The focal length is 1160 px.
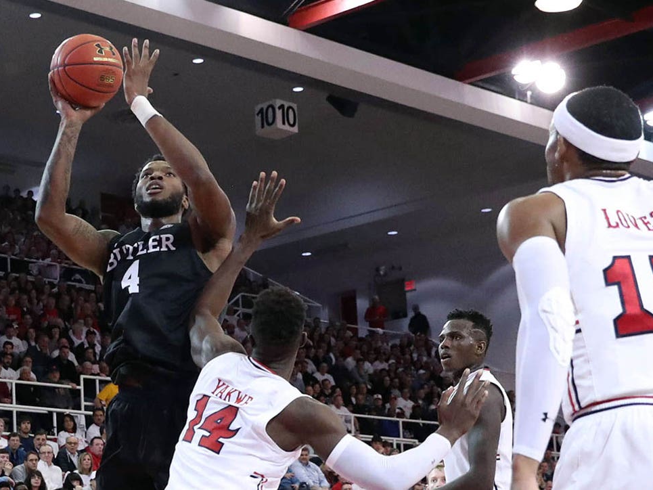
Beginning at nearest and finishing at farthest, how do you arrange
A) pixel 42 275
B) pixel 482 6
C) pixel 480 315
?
pixel 480 315 < pixel 482 6 < pixel 42 275

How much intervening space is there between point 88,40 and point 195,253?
1.31 meters

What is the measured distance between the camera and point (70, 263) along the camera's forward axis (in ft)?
67.8

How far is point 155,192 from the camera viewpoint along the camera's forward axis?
5127 millimetres

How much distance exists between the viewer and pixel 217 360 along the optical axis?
4.18 m

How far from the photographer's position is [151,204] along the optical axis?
5.11 meters

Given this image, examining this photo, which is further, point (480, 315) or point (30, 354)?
point (30, 354)

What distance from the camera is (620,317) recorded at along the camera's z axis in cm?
278

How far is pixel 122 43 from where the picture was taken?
16.8 metres

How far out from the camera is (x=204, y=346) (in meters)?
4.47

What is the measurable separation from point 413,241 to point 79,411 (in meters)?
13.7

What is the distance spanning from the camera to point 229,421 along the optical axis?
158 inches

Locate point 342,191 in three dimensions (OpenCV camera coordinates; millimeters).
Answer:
(324, -1109, 24245)

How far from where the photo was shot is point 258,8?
13487 millimetres

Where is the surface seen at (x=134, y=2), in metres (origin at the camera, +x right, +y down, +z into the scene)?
(-1.97, -2.49, 11.89)

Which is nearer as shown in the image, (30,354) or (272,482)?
(272,482)

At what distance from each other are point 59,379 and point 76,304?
8.96 feet

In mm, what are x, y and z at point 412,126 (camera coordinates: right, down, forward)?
(1528, -2113, 20690)

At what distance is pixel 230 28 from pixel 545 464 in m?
8.03

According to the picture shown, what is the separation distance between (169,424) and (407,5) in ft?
33.6

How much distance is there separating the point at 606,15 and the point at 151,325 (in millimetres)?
10637

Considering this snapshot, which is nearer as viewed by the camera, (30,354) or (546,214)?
(546,214)

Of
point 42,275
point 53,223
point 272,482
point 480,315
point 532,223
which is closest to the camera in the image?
point 532,223
